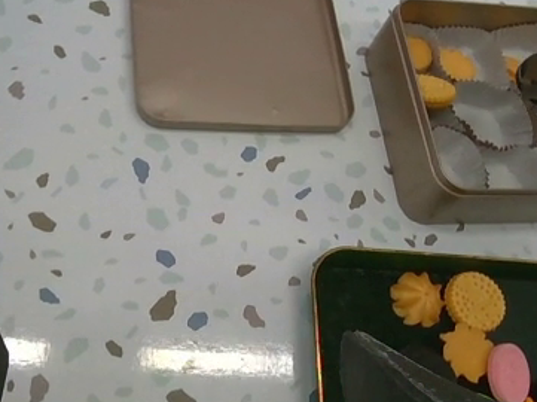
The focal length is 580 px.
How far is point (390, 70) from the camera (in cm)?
48.5
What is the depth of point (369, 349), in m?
0.126
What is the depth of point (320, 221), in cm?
45.8
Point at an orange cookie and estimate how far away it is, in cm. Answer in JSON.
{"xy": [472, 295], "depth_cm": 44.1}
